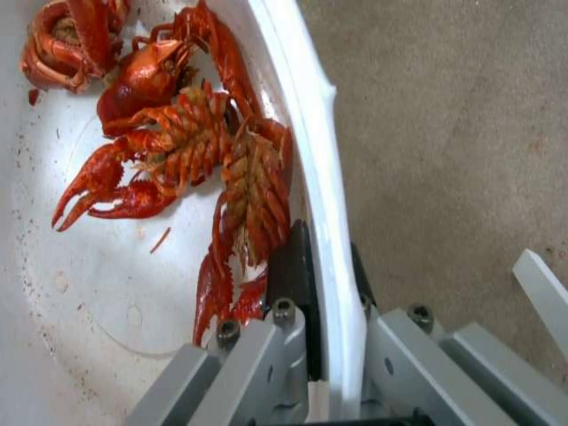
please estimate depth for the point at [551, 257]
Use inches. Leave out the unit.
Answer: 23.9
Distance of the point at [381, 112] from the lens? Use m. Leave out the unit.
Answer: 0.663
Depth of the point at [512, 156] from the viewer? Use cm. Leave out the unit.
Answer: 59.5
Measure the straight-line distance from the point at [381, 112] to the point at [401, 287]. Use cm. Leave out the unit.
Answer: 32.2
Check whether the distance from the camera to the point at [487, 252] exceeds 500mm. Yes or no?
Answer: Yes
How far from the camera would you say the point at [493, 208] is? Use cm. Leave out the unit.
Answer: 62.4
